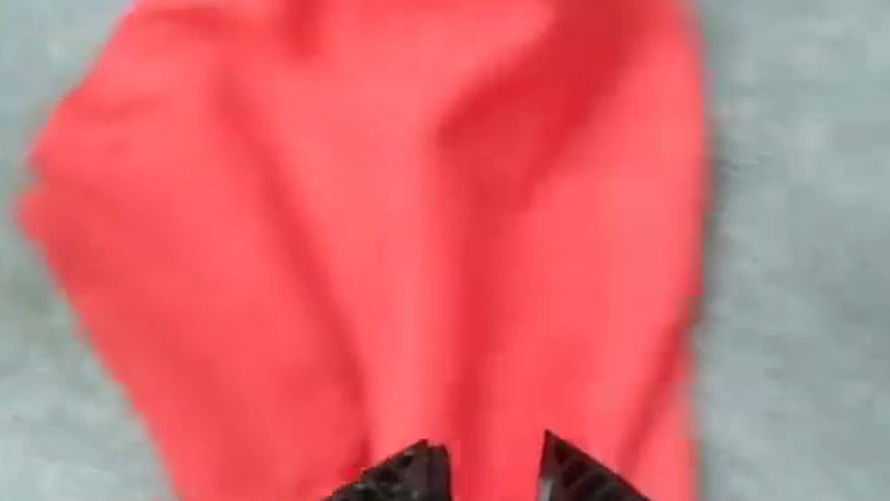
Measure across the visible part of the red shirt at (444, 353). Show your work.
Actual size ≈ 17.9 cm
Endpoints: (100, 353), (690, 353)
Apparent size = 690 - 100 = 590 px
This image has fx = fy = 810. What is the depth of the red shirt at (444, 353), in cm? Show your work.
Distance from the camera = focal length · actual size / apparent size = 810 · 17.9 / 590 = 24.6 cm
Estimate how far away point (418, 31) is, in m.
0.22
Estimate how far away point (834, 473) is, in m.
0.23
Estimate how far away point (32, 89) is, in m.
0.24
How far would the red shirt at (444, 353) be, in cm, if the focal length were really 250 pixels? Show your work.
Distance from the camera = focal length · actual size / apparent size = 250 · 17.9 / 590 = 7.6 cm
